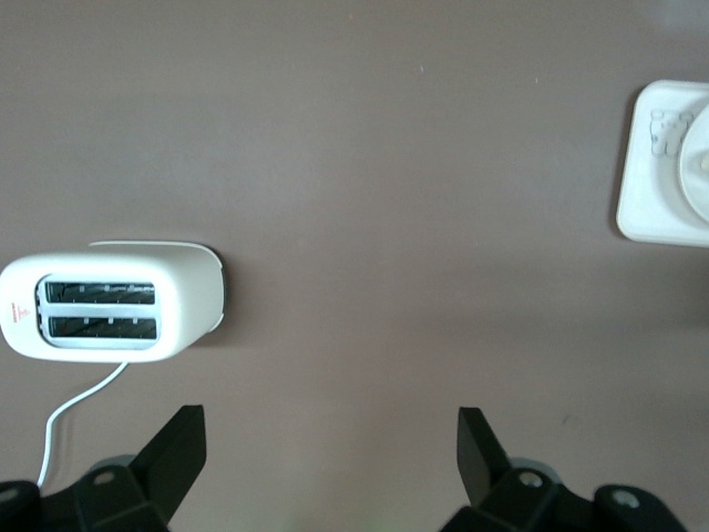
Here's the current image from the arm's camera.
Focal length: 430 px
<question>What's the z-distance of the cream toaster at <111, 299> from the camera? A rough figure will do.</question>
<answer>Approximately 51 centimetres.</answer>
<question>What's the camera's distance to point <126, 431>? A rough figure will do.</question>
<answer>Approximately 68 centimetres.</answer>
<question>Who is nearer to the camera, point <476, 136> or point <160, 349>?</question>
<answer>Point <160, 349>.</answer>
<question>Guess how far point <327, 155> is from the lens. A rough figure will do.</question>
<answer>Approximately 62 centimetres.</answer>
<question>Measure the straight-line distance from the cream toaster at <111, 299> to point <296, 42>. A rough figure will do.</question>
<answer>Approximately 42 centimetres.</answer>
